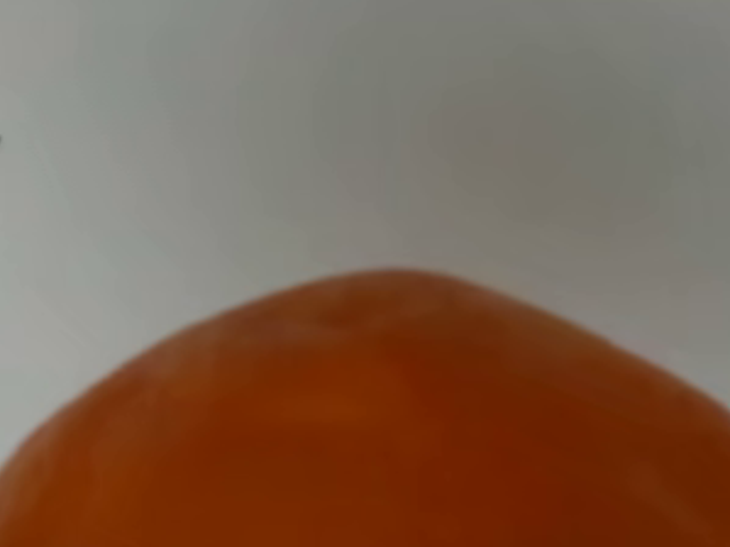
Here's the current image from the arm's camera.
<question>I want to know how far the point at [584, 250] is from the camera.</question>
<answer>Approximately 20 centimetres.</answer>
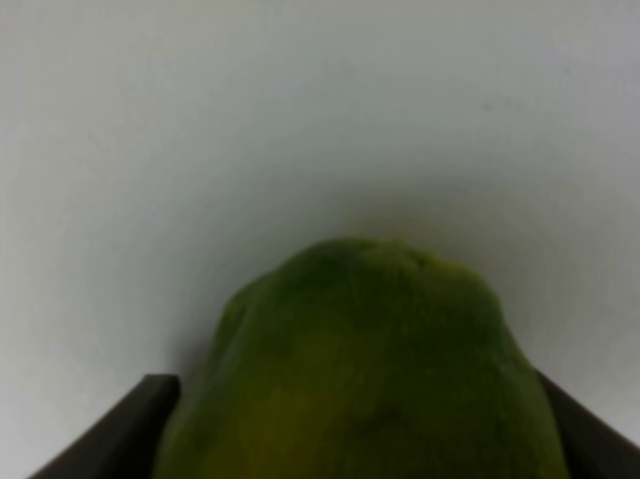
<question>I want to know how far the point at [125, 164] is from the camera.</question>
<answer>Approximately 12 centimetres.</answer>
